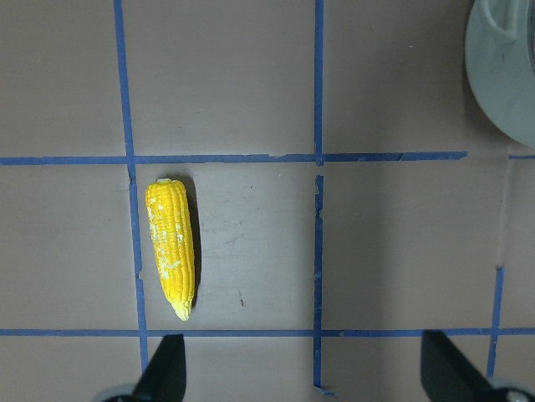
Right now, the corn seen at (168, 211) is 13 in from the gripper tips.
